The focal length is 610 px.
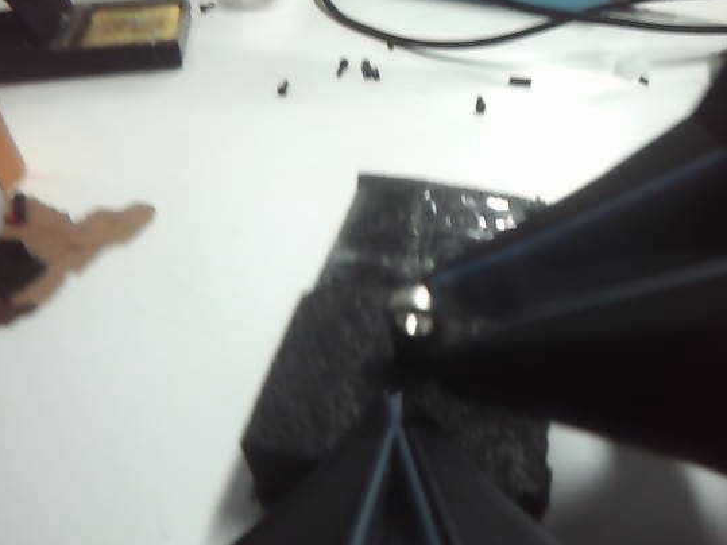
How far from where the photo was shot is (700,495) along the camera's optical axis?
15.4 cm

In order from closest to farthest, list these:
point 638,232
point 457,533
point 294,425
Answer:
point 457,533, point 638,232, point 294,425

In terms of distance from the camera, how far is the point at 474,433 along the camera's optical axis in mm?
127

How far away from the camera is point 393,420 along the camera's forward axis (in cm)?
9.6

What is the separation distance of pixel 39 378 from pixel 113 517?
0.057 meters

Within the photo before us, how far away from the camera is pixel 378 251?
172 mm

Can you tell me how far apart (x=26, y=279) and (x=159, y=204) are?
2.18 inches

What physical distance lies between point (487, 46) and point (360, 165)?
0.134m

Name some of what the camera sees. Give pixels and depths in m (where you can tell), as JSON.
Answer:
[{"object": "low black foam sponge", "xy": [323, 378], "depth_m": 0.139}, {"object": "tiny silvery USB flash drive", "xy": [413, 310]}]

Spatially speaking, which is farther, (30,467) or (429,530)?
(30,467)

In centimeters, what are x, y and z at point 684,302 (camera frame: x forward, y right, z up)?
(8.0, 4.3, -0.4)

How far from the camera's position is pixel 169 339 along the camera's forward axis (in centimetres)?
20.0

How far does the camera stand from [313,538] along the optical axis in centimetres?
6.5

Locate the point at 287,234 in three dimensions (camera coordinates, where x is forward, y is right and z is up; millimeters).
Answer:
(234, -29, 15)

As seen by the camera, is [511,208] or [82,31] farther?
[82,31]

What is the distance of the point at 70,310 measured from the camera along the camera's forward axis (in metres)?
0.212

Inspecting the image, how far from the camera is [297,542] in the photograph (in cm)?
6.4

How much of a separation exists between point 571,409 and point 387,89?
9.89 inches
